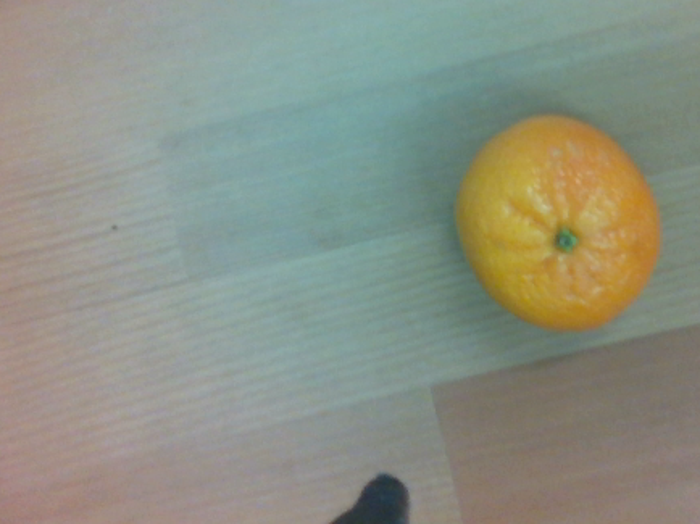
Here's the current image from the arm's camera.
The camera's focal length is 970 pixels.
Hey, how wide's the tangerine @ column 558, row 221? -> Best guess: 4.9 centimeters.
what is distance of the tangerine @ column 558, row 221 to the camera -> 21.8 centimeters, roughly.
